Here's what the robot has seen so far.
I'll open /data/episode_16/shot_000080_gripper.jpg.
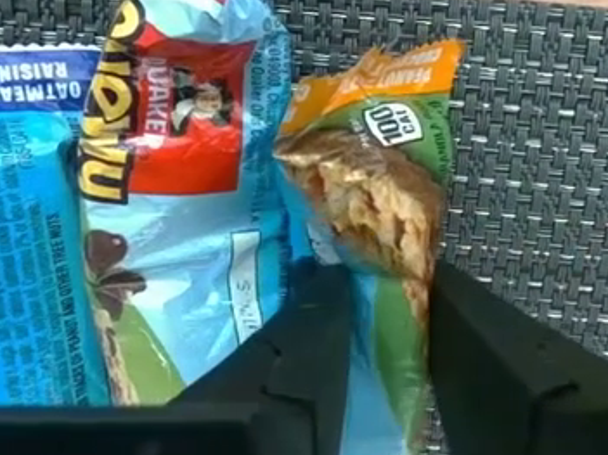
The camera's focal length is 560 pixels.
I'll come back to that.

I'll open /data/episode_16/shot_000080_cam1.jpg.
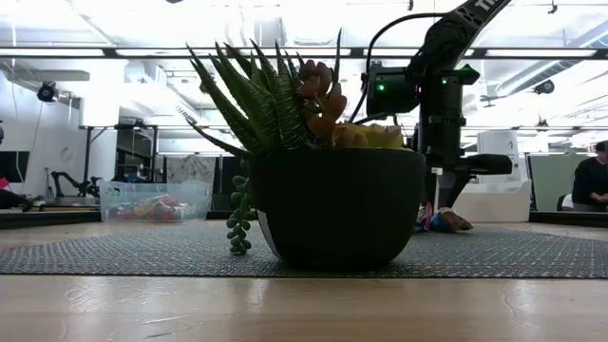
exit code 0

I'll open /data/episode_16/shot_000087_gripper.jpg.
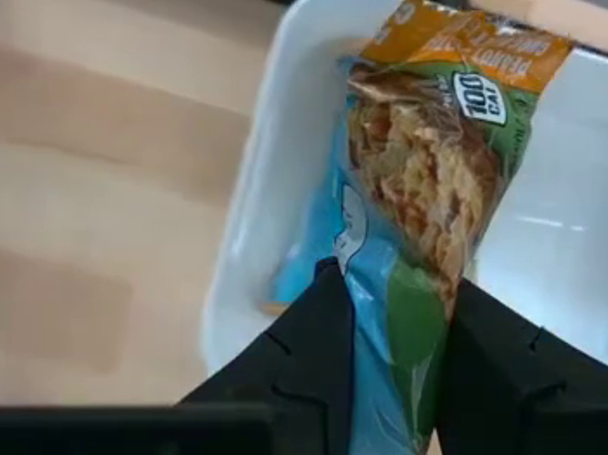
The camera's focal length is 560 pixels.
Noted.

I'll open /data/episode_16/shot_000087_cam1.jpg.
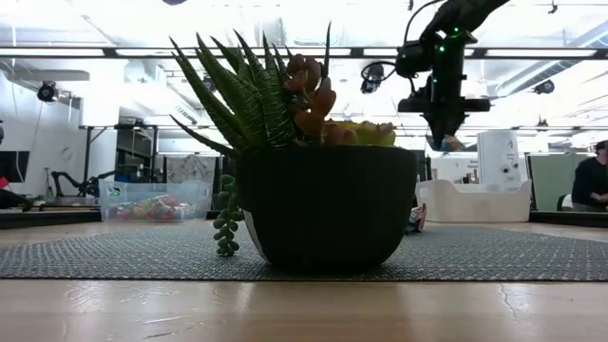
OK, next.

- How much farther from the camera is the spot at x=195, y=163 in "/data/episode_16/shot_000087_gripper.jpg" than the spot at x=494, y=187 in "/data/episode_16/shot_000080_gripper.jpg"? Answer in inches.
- 5.8 in
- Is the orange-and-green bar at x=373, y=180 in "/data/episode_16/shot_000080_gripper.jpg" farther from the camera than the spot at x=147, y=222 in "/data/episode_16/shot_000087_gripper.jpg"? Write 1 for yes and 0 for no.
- 0
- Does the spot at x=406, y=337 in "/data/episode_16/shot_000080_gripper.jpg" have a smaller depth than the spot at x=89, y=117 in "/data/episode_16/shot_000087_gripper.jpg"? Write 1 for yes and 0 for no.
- 1
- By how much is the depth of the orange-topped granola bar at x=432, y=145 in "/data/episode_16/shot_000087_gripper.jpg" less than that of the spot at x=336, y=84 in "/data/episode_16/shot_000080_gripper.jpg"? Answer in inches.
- 0.8 in
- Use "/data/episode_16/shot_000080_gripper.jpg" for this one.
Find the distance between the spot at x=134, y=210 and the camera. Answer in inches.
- 3.9 in
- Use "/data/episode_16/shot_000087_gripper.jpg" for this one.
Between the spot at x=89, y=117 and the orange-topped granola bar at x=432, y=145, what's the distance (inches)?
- 8.4 in
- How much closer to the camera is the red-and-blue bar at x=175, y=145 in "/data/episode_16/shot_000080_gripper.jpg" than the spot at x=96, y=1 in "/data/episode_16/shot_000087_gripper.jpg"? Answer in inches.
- 6.0 in
